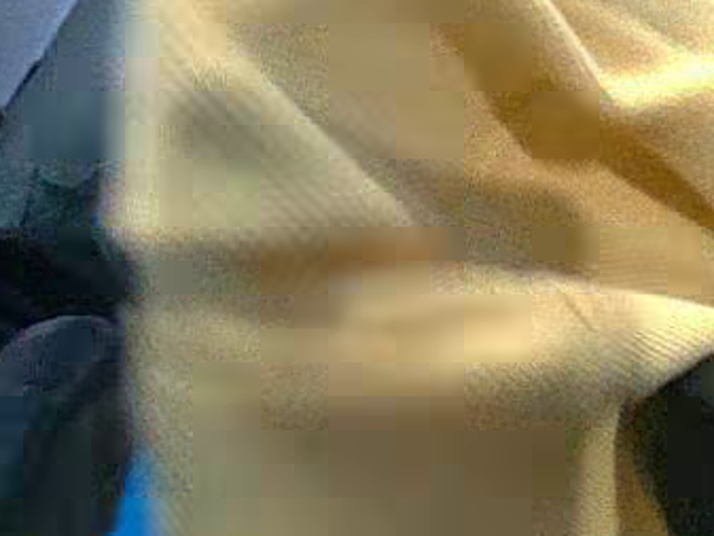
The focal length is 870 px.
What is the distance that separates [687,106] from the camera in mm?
94

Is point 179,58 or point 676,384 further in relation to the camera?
point 676,384

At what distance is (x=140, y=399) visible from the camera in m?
0.082

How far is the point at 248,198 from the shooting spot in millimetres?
74

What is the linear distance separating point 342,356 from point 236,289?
12 mm

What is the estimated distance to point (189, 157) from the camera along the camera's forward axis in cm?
7.2

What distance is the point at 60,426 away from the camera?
0.073m

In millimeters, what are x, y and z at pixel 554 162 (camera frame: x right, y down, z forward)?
(20, -11, 91)

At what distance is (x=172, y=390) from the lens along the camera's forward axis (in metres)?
0.077

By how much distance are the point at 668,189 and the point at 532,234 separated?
21mm

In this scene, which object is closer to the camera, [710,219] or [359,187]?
[359,187]

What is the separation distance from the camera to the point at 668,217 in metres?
0.099

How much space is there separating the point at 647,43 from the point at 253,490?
6.2cm

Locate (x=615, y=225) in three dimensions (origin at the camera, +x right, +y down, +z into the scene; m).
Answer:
(0.028, -0.005, 0.095)

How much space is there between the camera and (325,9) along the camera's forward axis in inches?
2.99

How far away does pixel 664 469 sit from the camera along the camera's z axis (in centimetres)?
9.9

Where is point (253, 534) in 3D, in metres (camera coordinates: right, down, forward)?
(-0.010, 0.025, 0.080)

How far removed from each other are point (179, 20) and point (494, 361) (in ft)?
0.136

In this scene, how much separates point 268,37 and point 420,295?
27mm
